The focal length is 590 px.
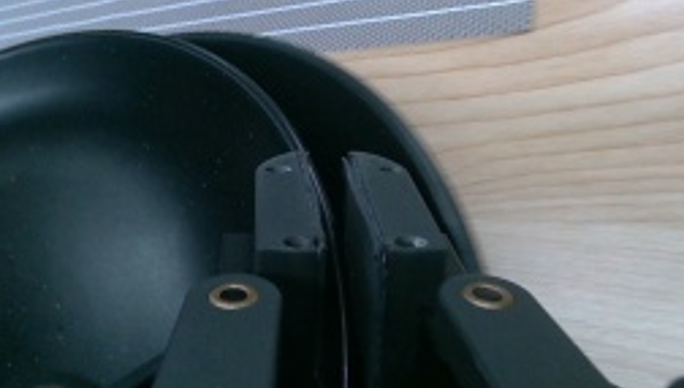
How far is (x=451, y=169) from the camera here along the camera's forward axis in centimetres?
16.4

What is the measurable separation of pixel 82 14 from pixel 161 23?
62mm

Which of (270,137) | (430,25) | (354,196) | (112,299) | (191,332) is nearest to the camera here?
(191,332)

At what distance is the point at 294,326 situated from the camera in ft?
0.262

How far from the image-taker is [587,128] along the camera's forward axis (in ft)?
0.509

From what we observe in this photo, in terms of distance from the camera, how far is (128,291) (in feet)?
0.510

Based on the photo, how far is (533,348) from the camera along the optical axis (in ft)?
0.210

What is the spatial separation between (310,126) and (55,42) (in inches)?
3.96

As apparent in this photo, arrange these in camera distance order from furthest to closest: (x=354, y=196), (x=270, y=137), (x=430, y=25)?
(x=430, y=25) > (x=270, y=137) > (x=354, y=196)

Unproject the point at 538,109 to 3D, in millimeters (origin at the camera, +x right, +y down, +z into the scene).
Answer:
(52, -23, 163)

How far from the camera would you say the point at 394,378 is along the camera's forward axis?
0.263 feet

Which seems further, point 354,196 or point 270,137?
point 270,137

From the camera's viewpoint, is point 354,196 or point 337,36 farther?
point 337,36

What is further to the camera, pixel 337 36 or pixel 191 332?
pixel 337 36

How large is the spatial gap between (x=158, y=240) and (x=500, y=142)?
3.78 inches

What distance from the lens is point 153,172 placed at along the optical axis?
0.166 metres

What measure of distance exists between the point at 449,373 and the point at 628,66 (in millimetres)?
121

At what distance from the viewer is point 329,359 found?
0.084 m

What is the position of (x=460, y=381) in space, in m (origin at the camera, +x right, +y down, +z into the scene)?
(0.012, 0.020, 0.066)

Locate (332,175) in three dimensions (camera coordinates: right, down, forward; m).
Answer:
(-0.002, -0.004, 0.121)

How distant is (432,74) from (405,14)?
0.030m

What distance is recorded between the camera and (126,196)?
16.7 centimetres

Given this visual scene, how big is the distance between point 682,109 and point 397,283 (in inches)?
4.27
